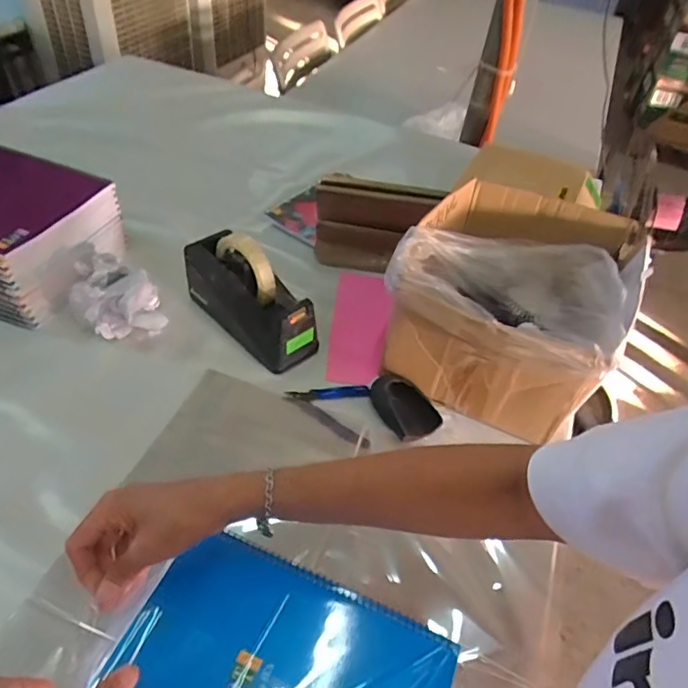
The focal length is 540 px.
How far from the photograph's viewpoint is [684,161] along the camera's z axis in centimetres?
207.4

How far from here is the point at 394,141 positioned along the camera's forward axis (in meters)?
1.155

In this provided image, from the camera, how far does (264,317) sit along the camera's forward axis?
26.68 inches

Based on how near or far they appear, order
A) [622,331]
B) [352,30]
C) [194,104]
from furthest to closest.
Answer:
[352,30]
[194,104]
[622,331]

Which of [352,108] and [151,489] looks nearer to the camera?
[151,489]

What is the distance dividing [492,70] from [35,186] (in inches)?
33.32

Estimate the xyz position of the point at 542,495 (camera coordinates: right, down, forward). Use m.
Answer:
(0.126, 0.096, 0.344)

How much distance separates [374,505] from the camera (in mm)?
398

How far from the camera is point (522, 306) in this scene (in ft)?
2.435

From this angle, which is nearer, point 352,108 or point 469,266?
point 469,266

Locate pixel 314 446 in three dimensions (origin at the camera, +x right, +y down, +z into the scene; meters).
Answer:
(-0.033, 0.116, 0.609)

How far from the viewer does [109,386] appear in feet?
2.208

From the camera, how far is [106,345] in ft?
2.302

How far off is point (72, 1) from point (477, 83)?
108.7cm

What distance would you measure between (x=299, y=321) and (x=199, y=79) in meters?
0.839

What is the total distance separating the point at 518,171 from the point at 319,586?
36.12 inches

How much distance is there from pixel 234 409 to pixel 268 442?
6.7 centimetres

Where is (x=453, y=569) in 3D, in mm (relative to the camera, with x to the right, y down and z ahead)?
(114, 235, 564)

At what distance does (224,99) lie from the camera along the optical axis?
1234 millimetres

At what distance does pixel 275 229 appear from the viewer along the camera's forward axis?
864mm

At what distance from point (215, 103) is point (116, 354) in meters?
0.773

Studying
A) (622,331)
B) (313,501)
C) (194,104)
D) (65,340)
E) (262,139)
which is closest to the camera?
(313,501)
